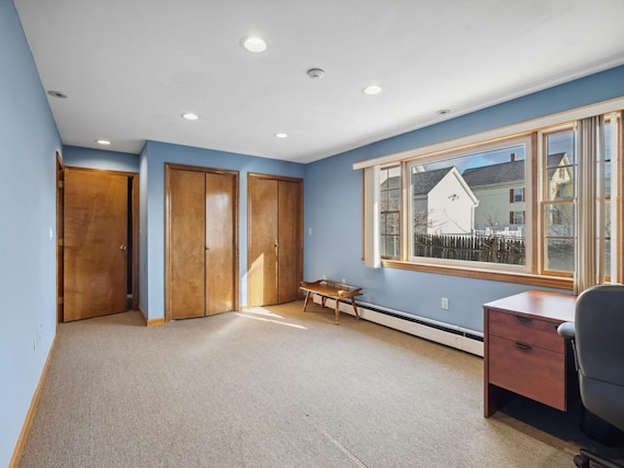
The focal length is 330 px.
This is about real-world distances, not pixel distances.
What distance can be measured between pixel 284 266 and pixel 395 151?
8.32ft

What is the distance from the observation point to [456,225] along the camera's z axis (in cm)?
359

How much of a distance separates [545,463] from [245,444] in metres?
1.60

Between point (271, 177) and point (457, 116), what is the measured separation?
2.78 meters

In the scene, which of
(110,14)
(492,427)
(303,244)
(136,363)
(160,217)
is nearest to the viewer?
(110,14)

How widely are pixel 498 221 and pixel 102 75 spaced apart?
360 centimetres

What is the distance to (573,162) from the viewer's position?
268cm

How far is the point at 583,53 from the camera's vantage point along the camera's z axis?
7.28 ft

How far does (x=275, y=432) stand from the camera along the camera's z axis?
6.43 ft

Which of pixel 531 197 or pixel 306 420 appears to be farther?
pixel 531 197

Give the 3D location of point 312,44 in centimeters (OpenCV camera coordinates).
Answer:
(0, -118, 203)

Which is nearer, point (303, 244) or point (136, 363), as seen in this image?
point (136, 363)

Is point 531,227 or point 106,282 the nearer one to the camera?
point 531,227

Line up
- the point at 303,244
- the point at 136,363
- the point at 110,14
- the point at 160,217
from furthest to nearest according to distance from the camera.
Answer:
1. the point at 303,244
2. the point at 160,217
3. the point at 136,363
4. the point at 110,14

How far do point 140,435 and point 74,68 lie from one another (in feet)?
8.23

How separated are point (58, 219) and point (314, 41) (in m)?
4.07

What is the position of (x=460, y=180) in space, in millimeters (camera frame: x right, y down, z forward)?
(1576, -575, 3551)

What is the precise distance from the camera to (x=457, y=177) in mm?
3572

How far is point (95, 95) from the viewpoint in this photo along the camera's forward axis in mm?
2712

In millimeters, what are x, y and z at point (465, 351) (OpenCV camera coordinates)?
(1496, 1148, 3252)

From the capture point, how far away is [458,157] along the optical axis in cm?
354

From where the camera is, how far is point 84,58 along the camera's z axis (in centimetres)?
213

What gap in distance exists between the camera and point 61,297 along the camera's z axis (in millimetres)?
4168
